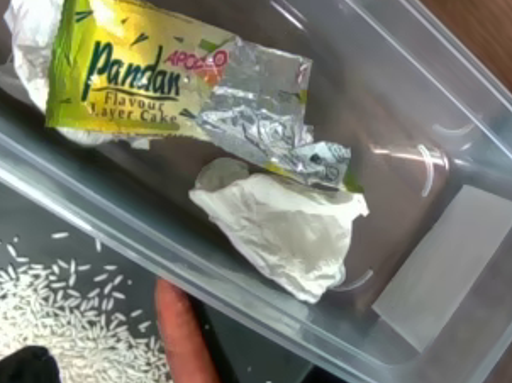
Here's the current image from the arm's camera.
Q1. If the yellow-green snack wrapper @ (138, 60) were spun around to face directly away from the white tissue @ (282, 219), which side of the picture would it be facing, right or left?
A1. left

Q2. Starting at the yellow-green snack wrapper and applying the offset to the white tissue twice, on which side of the white tissue do you land, right or left?
A2. right

Q3. After rotating the image 180 degrees, would the yellow-green snack wrapper be shown lower than the white tissue?
A3. yes

Q4. Which is safer from a crop that removes the top part of the photo, the white tissue or the yellow-green snack wrapper?
A4. the white tissue

